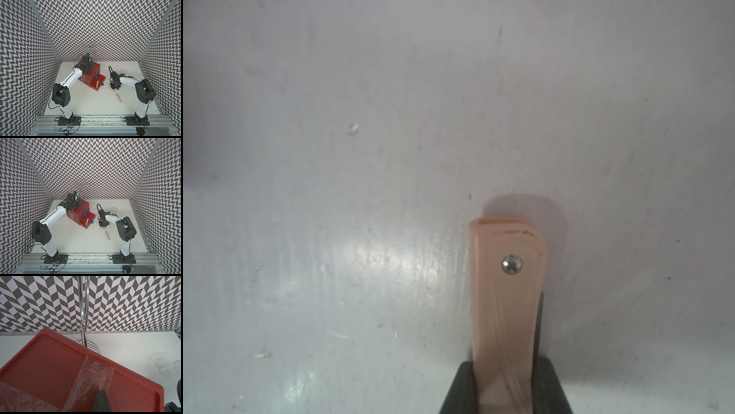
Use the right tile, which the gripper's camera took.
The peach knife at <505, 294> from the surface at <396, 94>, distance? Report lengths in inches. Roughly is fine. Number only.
2
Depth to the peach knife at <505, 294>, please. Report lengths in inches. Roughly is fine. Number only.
3
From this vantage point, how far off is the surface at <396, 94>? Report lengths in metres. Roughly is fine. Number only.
0.07
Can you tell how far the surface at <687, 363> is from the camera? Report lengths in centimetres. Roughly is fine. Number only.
8
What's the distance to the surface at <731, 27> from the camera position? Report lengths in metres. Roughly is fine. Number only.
0.06
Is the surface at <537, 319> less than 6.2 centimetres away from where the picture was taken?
No.
